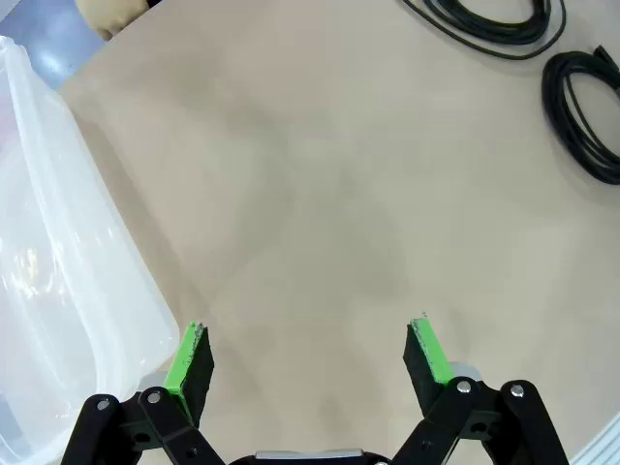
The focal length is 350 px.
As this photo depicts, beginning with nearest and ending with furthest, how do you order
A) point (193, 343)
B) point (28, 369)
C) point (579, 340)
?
point (193, 343) → point (579, 340) → point (28, 369)

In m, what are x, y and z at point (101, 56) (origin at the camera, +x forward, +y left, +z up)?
(0.294, 0.223, 0.195)

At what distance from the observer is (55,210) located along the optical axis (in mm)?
152

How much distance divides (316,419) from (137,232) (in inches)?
7.98

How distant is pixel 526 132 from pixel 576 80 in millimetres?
96

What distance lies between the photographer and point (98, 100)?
28.6 centimetres

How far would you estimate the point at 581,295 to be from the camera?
218 mm

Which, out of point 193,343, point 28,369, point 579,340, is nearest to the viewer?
point 193,343

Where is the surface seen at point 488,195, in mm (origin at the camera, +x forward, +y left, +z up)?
(236, -133, 32)

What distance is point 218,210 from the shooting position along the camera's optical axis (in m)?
0.258

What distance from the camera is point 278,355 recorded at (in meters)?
0.241

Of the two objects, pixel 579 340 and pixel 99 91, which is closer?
pixel 579 340

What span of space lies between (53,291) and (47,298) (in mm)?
12

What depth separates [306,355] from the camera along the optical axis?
0.783 ft

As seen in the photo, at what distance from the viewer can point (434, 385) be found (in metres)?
0.099

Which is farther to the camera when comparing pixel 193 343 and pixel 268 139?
pixel 268 139

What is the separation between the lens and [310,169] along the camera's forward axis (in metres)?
0.253

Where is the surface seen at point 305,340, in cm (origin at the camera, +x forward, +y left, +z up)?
(24.0, 0.3, -7.1)

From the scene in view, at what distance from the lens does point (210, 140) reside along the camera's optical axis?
26.5 centimetres

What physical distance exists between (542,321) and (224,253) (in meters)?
0.246

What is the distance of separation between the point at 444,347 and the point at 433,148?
0.474 feet

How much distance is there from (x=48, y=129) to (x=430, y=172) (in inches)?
10.90

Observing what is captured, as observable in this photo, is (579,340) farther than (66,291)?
No
